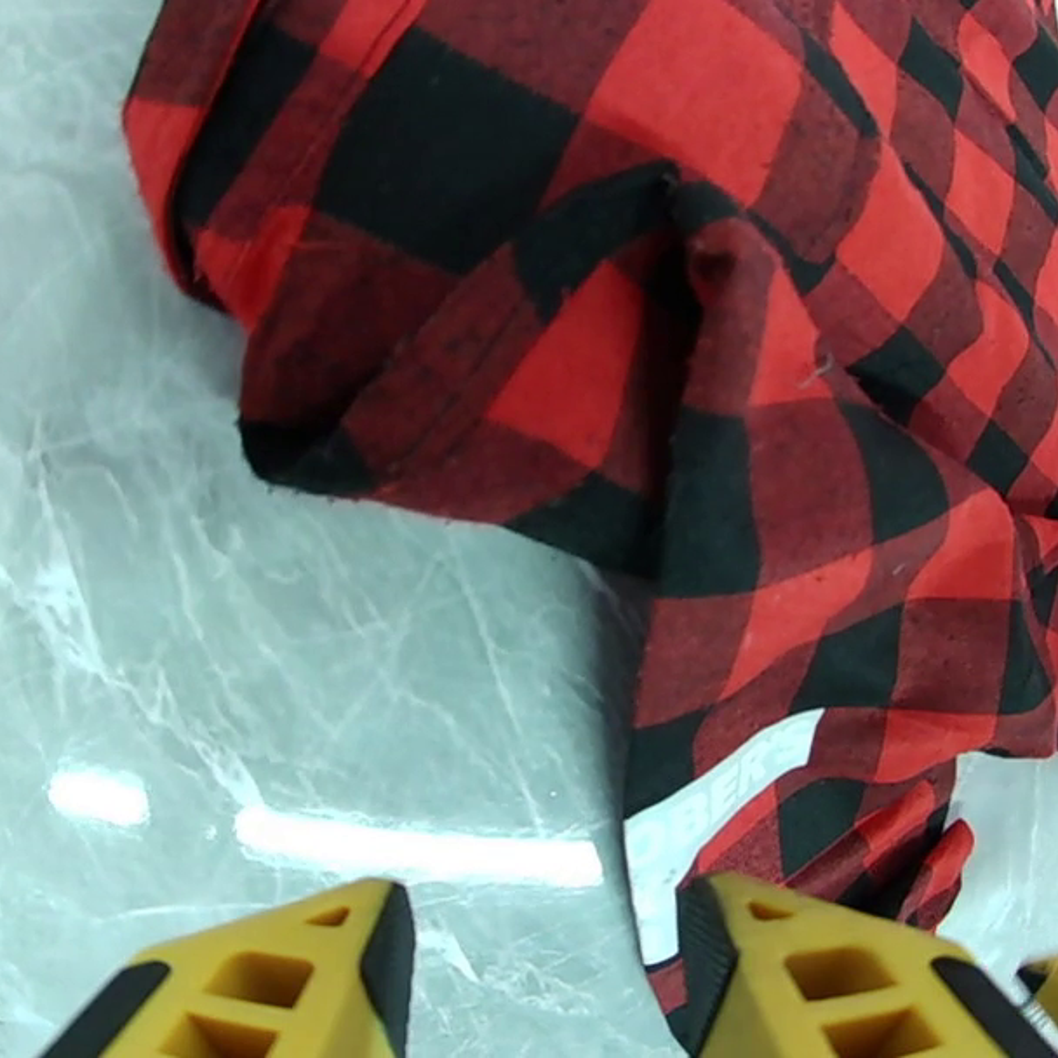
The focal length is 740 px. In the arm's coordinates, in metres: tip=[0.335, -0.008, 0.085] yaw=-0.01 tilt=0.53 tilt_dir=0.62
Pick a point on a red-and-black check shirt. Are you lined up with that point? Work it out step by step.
Red-and-black check shirt: pixel (776, 307)
Where the gripper would land: (408, 702)
Error right in the image ≈ 0.061 m
Error up in the image ≈ 0.086 m
Image right, in the arm's axes = (cos(yaw), sin(yaw)) = (cos(-0.01), sin(-0.01)) = (1.000, -0.010)
Image up, in the arm's axes = (-sin(yaw), cos(yaw)) = (0.010, 1.000)
Move = error right × image right + error up × image up = 0.061 × (1.000, -0.010) + 0.086 × (0.010, 1.000) = (0.062, 0.085) m
Goal = tip + move = (0.335, -0.008) + (0.062, 0.085) = (0.397, 0.077) m
Distance to move = √(0.062² + 0.085²) = 0.105 m
Lined up (within 0.02 m)? 0.105 ≥ 0.02, so no
